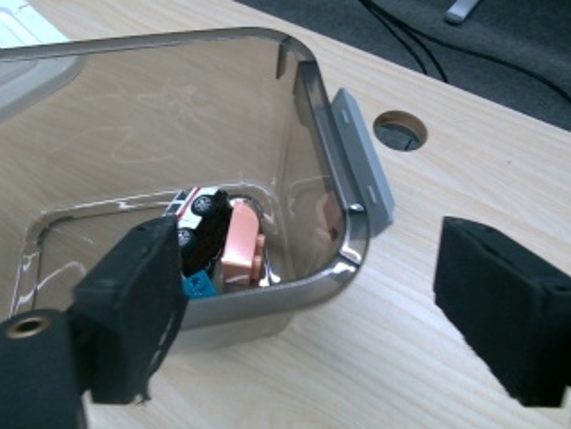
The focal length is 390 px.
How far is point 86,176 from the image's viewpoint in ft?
0.947

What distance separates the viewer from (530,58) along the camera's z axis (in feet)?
4.640

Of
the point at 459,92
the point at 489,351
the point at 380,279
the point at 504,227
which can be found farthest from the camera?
the point at 459,92

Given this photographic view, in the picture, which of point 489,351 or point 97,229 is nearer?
point 489,351

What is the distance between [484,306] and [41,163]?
0.289 m

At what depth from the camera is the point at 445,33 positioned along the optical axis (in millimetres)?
1471

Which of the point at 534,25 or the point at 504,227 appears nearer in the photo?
the point at 504,227

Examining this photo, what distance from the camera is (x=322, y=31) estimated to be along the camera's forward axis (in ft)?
4.750

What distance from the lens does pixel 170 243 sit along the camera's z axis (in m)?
0.089

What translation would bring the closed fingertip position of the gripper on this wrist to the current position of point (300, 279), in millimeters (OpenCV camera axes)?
(0, 18, 33)

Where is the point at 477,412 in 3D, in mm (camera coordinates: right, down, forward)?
(119, 123, 243)

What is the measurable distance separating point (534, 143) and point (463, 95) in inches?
3.12

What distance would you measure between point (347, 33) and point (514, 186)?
1.293 m

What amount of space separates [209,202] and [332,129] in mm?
106

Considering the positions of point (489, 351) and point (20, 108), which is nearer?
point (489, 351)

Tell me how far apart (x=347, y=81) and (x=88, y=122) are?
0.818 feet

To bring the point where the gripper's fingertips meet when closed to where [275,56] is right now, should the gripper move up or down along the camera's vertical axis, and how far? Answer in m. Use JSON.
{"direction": "up", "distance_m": 0.097}

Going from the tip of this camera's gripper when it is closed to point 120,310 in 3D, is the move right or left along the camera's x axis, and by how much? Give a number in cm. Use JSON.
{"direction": "left", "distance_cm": 3.3}

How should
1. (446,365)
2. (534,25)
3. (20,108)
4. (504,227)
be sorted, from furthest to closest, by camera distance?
(534,25)
(504,227)
(446,365)
(20,108)

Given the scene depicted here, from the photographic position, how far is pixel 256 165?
308mm

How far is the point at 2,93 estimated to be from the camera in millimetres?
219

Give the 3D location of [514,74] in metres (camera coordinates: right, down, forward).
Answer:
(0.799, -0.489, 1.367)

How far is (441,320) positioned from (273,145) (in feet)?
0.556

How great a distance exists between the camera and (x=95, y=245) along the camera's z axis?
0.942 feet

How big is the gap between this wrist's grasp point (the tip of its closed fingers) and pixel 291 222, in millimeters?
167

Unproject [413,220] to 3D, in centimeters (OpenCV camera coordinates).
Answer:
(10.1, 0.5, 31.1)

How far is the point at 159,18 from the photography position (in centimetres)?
43.4
